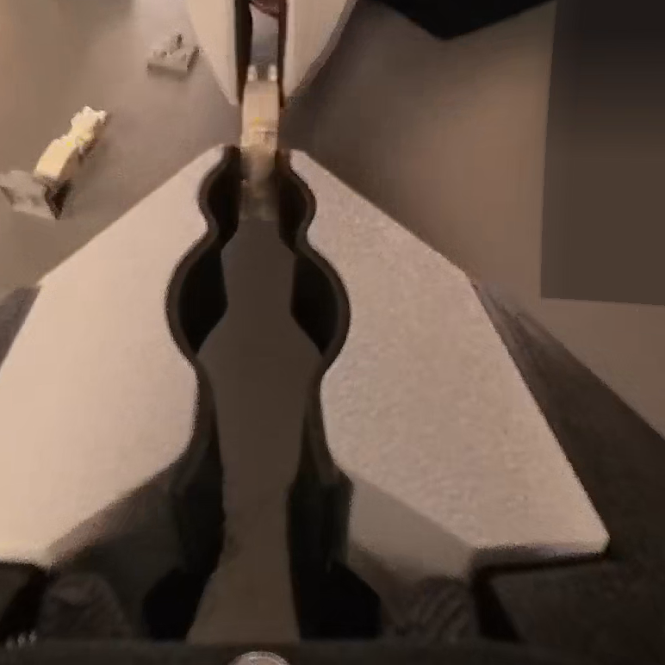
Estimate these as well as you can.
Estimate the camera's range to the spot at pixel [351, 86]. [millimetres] Its depth is about 265 mm.
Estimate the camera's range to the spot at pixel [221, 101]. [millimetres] Its depth is about 251 mm.
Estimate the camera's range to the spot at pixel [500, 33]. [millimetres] Its depth is about 299 mm.
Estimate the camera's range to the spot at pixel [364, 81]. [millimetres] Its depth is about 268 mm.
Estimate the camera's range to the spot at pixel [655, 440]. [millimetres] Its depth is about 81 mm.
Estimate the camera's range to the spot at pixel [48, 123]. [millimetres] Its depth is about 231 mm.
